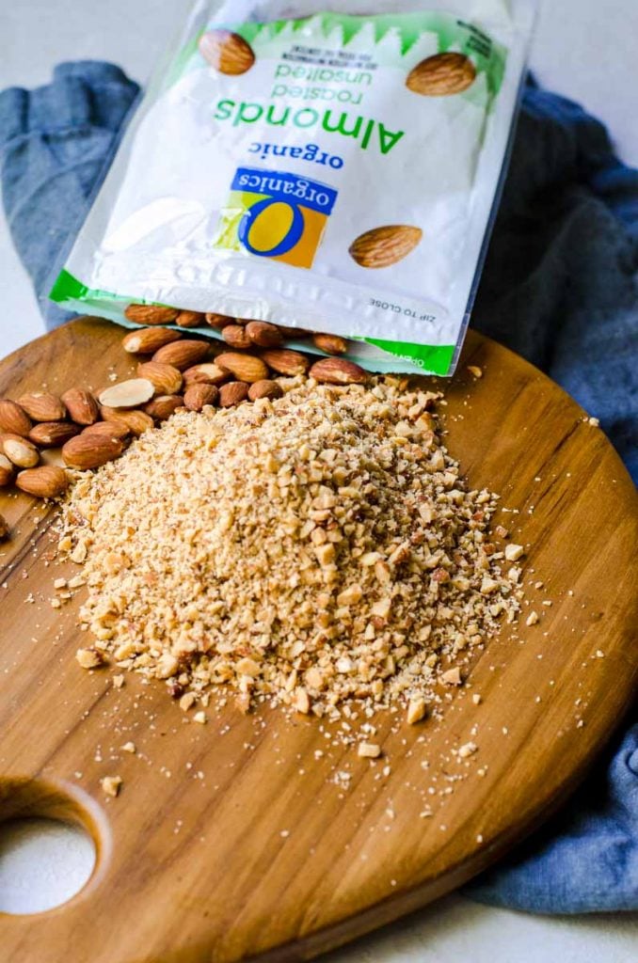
the pile of chopped almonds located at x=292, y=554 width (real) (inches): 6.5
